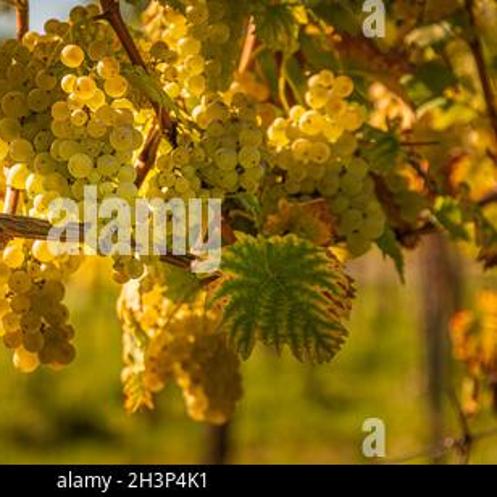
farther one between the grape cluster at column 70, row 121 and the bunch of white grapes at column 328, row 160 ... the bunch of white grapes
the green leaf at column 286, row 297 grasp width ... 9.1 centimetres
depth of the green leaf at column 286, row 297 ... 94.6 centimetres
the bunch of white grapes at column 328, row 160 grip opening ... 7.4 centimetres
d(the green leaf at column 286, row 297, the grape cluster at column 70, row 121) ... 17.5 centimetres
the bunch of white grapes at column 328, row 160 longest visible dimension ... 13.0 centimetres
